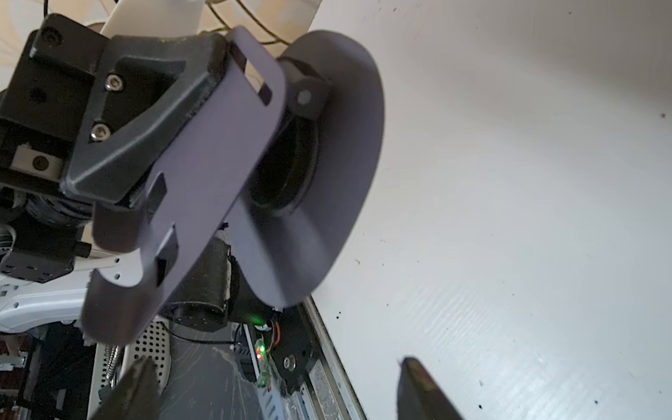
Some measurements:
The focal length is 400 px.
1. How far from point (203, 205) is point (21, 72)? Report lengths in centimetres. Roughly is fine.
12 cm
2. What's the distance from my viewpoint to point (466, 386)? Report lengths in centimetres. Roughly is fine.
30 cm
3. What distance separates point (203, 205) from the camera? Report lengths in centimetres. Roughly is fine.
11 cm
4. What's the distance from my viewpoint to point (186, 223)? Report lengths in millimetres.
114 mm
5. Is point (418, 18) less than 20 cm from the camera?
No
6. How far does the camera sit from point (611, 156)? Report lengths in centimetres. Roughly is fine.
25 cm
